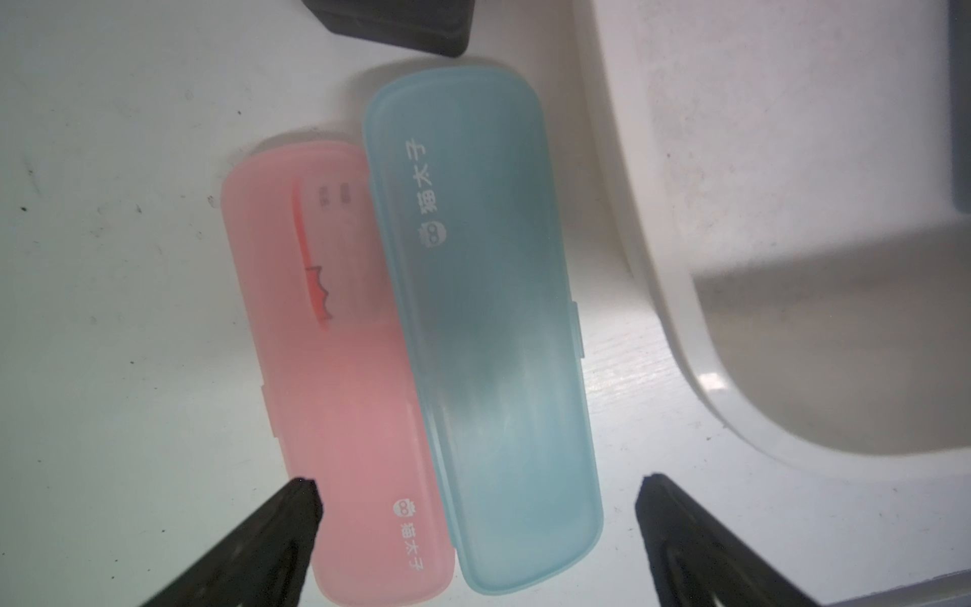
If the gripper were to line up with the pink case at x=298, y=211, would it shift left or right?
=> Left
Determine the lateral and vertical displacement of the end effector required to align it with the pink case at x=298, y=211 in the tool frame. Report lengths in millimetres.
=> Left 81 millimetres, up 53 millimetres
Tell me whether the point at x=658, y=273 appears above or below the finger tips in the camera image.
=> Above
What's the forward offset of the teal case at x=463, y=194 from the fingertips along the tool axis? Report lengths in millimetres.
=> 73 millimetres
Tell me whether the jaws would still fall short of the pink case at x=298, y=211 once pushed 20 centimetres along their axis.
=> Nope
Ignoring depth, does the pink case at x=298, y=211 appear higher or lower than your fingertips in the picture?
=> Higher
